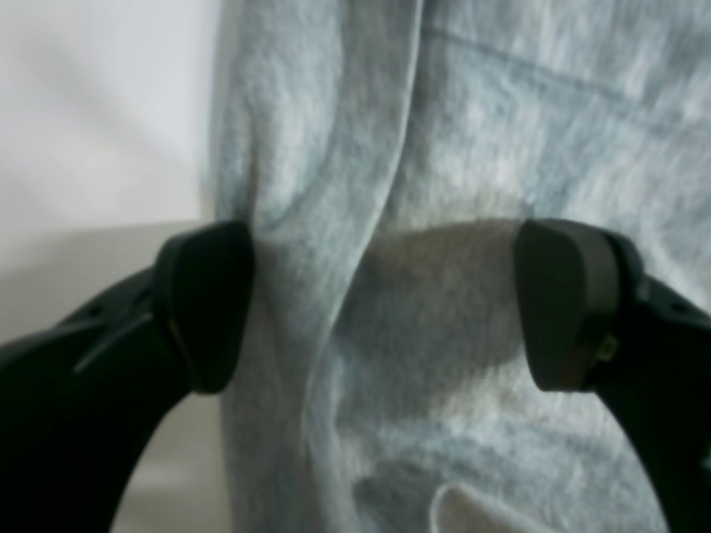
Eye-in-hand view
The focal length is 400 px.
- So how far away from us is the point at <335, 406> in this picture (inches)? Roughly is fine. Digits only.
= 4
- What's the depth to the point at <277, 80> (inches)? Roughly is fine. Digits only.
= 4
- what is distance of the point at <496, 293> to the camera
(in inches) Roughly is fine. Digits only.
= 4
